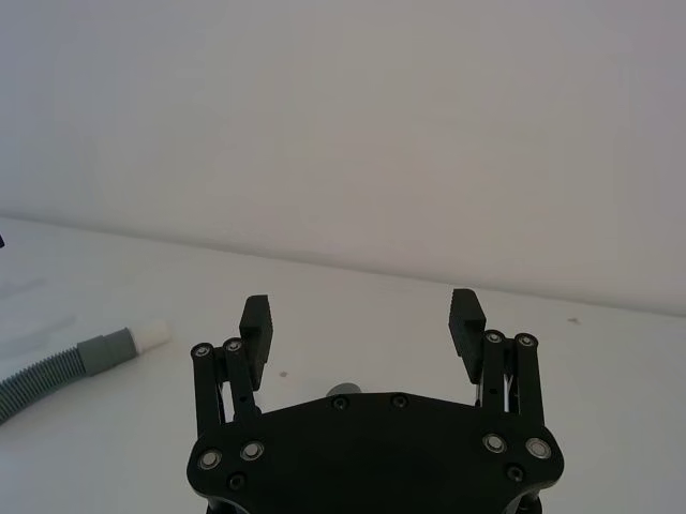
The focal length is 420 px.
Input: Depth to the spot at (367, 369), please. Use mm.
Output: 353 millimeters
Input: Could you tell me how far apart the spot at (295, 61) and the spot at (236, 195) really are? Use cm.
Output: 16.1 centimeters
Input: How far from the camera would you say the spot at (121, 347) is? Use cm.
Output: 32.5 centimeters
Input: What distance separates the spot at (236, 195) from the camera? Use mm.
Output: 470 millimeters
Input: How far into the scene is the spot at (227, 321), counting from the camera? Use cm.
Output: 39.5 centimeters
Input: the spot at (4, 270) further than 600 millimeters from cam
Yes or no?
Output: no
